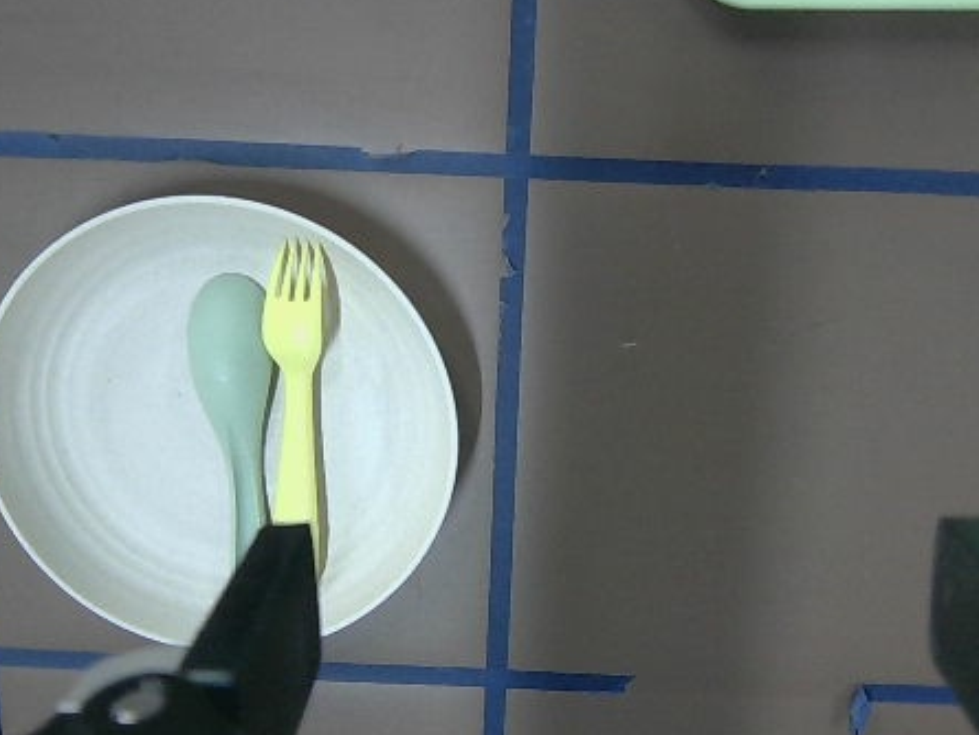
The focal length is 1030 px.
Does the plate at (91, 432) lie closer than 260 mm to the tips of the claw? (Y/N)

N

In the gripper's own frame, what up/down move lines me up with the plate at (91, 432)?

down 77 mm

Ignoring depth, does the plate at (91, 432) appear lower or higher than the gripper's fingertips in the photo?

higher

